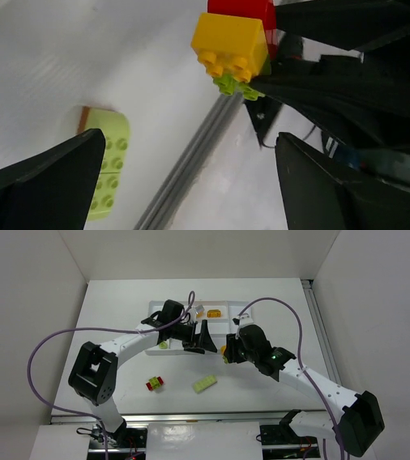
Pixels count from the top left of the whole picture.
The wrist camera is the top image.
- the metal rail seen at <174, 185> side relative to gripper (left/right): left
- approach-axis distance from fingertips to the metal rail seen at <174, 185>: 0.082 meters
